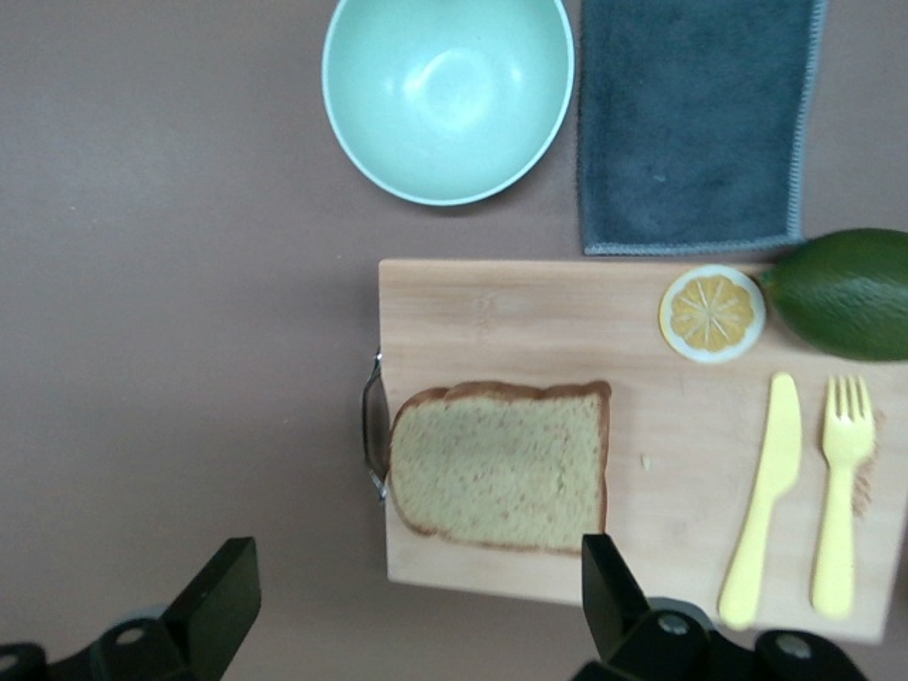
Operator: What's the grasp width for the lemon slice at pixel (714, 308) (metres)?
Robot: 0.058 meters
